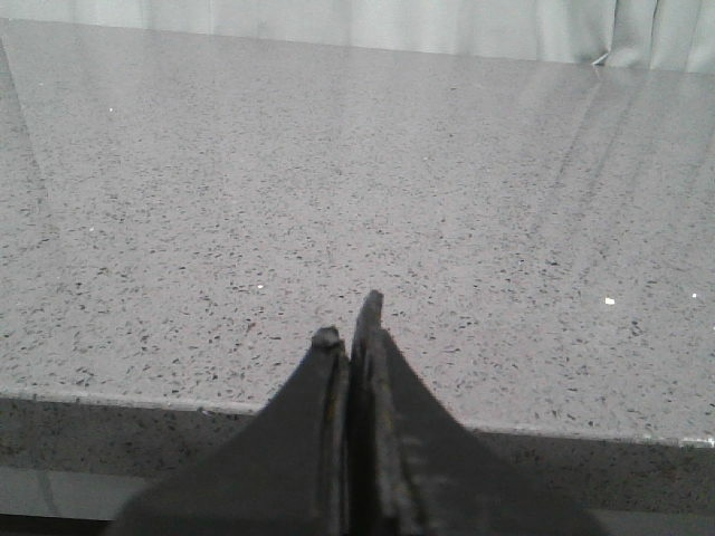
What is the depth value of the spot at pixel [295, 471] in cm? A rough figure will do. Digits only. 6
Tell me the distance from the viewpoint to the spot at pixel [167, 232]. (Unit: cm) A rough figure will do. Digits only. 28
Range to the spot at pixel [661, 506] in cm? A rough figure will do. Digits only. 20
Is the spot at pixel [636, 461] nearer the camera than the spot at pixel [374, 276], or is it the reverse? spot at pixel [636, 461]
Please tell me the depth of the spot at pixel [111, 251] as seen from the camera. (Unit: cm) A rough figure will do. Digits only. 26
